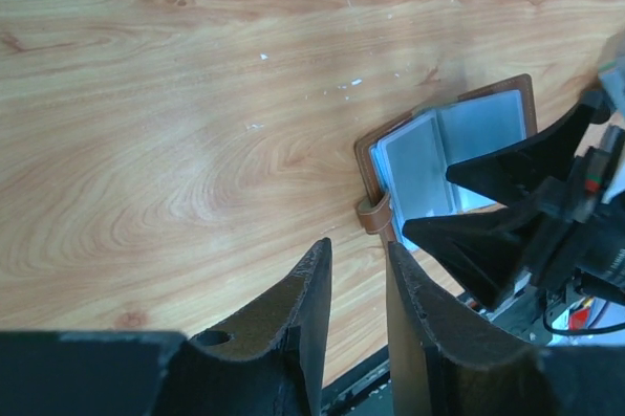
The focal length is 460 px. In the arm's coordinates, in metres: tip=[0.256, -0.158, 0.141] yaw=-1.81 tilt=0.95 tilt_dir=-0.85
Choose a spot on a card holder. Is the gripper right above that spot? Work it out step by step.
Card holder: at (374, 208)
Spot straight below the gripper: (207, 195)
Gap right in the image ≈ 0.113 m
Gap up in the image ≈ -0.018 m
Image right, in the arm's axes = (cos(yaw), sin(yaw)) = (cos(-1.81), sin(-1.81)) = (-0.237, -0.972)
Image up, in the arm's axes = (-sin(yaw), cos(yaw)) = (0.972, -0.237)
Move = gap right × image right + gap up × image up = 0.113 × (-0.237, -0.972) + (-0.018) × (0.972, -0.237) = (-0.044, -0.106) m
Goal = tip + move = (0.256, -0.158) + (-0.044, -0.106) = (0.212, -0.264) m
Length of the move = √((-0.044)² + (-0.106)²) = 0.115 m
Lined up (within 0.02 m)? 0.115 ≥ 0.02, so no
